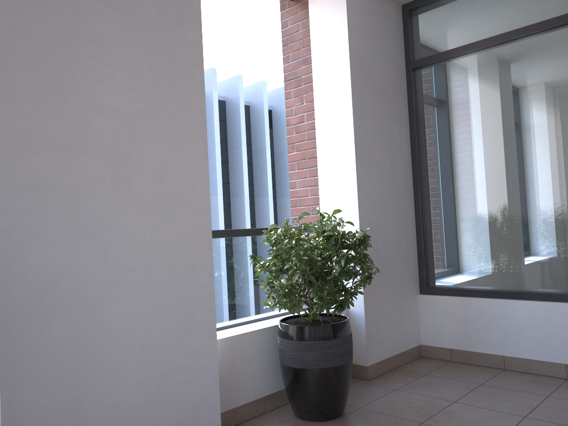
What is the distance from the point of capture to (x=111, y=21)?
7.24 ft

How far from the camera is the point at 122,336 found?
2.15m

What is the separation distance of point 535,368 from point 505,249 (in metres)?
0.83

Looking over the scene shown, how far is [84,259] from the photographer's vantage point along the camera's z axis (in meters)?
2.05

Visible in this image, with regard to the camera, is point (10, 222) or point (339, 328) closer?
point (10, 222)

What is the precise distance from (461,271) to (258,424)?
1.97m

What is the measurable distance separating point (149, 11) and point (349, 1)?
1736 mm

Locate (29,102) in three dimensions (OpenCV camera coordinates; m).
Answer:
(-1.00, -0.43, 1.93)

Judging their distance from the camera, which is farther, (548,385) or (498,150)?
(498,150)

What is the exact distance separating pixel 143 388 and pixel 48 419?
1.35 ft

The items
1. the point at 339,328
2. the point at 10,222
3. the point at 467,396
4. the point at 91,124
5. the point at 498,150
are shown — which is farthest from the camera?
the point at 498,150

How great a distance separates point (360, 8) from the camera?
3.66 meters

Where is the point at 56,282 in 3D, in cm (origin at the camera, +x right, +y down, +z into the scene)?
(-91, 28, 196)

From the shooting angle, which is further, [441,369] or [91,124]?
[441,369]

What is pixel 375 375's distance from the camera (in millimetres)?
3498

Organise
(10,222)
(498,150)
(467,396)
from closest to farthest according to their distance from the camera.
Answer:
(10,222), (467,396), (498,150)

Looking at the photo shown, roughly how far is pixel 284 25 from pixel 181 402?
9.64ft

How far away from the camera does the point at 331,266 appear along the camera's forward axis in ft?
10.0

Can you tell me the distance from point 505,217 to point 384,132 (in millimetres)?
1079

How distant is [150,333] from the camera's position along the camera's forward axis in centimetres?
224

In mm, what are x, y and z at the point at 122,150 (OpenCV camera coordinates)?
(-725, -280, 2205)

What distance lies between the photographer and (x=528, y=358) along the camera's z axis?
3.41 m

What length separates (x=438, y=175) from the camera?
392 centimetres
